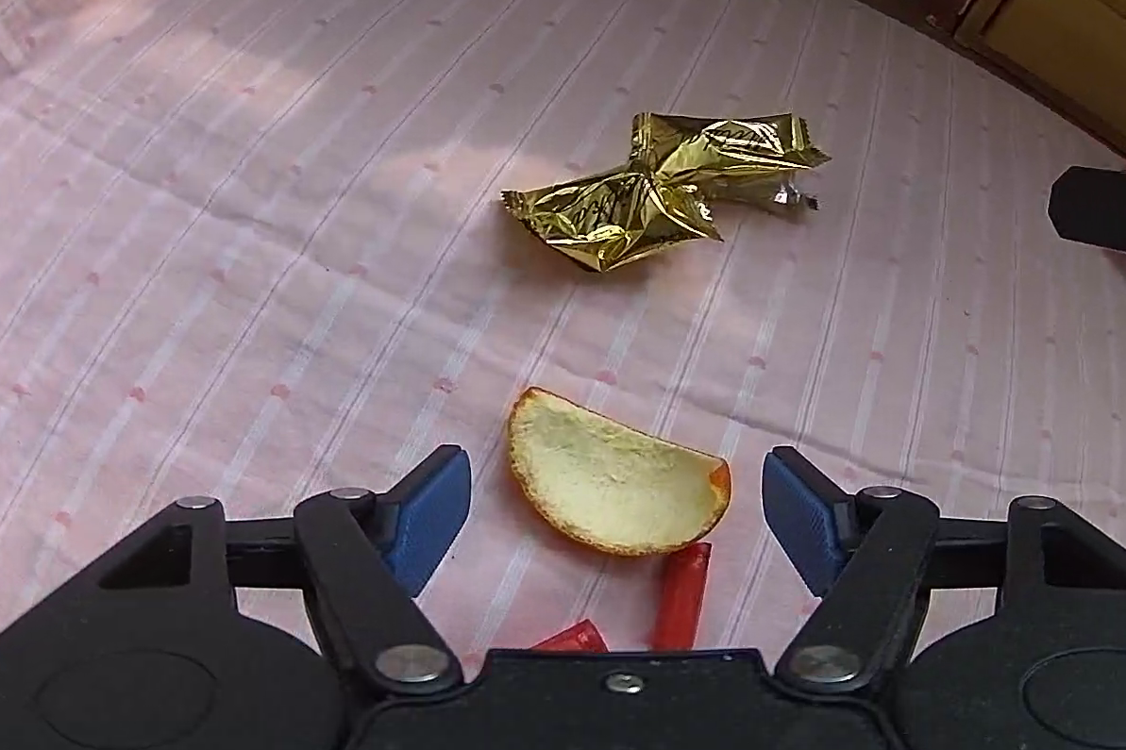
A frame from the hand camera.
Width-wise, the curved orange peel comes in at 1.5 in.
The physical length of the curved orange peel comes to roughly 2.5 in.
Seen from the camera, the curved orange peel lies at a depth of 7.8 in.
